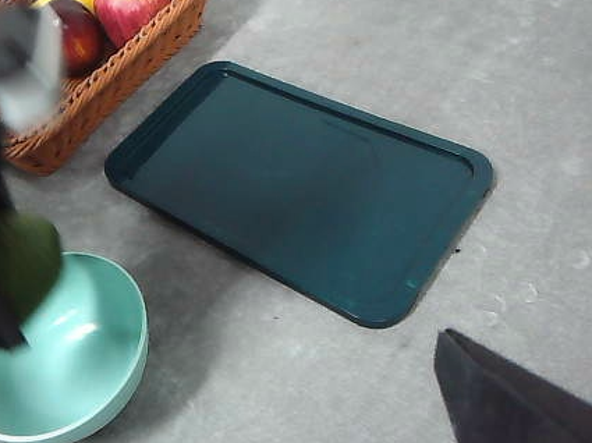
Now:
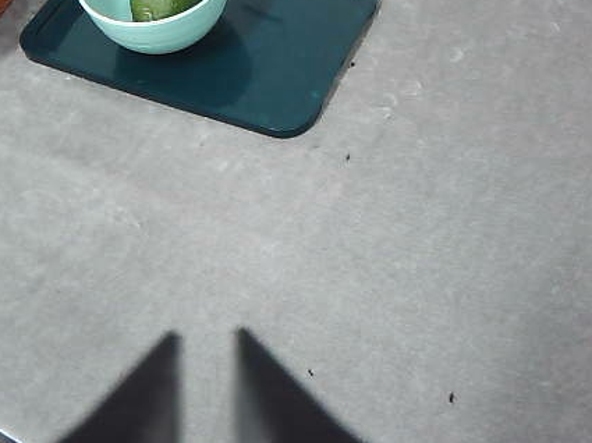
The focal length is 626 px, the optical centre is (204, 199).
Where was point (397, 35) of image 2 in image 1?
[513, 223]
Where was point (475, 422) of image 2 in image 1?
out of view
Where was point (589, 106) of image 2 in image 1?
out of view
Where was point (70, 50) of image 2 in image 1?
[153, 183]
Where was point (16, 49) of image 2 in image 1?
[99, 172]
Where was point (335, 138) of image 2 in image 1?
[428, 340]
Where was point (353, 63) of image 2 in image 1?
[458, 249]
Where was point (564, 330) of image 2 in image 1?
out of view
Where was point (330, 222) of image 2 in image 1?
out of view
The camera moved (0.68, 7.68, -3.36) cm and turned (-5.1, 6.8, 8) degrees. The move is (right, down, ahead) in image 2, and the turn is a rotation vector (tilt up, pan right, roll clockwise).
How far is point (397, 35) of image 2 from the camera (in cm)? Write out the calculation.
In image 1: (513, 223)
Lens distortion: small
Without the rotation = (513, 223) rotated by (5.1, -6.8, -8) degrees = (423, 131)
Shift in y = 131 - 35 = 96 px
Pixels from centre = 131 - 199 = -68 px
Depth = (focal length * move down - pixels from centre * move ahead) / shift = (626 * 7.68 - (-68) * (-3.36)) / 96 = (4807.68 - 228.48) / 96 = 4579.2 / 96 = 47.7 cm
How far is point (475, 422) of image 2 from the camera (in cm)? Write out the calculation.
In image 1: out of view, so can't triangulate
Depth: about 32.7 cm
